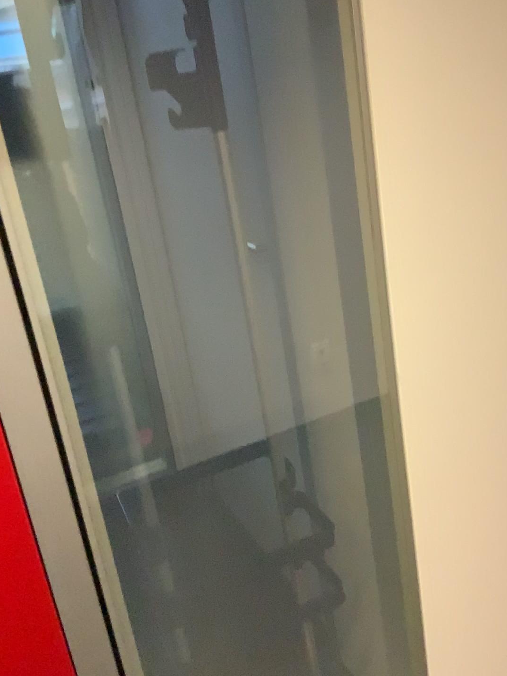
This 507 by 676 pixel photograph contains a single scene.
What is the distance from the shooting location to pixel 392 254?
3.38 ft

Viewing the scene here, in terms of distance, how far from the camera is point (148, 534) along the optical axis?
2.47m

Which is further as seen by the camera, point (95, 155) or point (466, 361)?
point (95, 155)

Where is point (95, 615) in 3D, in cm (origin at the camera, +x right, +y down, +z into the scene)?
(-20, 36, 99)

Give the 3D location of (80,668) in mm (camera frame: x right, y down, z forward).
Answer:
(-225, 432, 1006)

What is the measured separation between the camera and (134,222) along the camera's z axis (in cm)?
249

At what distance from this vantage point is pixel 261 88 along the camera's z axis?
1.34 m

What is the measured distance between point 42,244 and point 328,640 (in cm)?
138

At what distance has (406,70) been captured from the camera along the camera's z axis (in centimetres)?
96

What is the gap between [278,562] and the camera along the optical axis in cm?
216

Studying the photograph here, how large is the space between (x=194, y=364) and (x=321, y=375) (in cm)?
104

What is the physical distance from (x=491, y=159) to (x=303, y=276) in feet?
1.53

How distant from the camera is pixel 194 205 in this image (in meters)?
2.07

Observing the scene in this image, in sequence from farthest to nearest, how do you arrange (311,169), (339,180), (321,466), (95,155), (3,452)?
(95,155), (321,466), (311,169), (339,180), (3,452)

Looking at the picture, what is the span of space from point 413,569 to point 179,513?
152 cm

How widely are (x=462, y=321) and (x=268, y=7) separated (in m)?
0.61

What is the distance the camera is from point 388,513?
47.3 inches

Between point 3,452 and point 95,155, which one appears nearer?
point 3,452

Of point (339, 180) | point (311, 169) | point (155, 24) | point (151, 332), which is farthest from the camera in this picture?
point (151, 332)

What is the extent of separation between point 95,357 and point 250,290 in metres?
0.66

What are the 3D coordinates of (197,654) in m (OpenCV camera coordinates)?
(-0.14, 0.82, 1.98)

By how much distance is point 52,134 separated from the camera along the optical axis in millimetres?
1025

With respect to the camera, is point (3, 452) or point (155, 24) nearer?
point (3, 452)
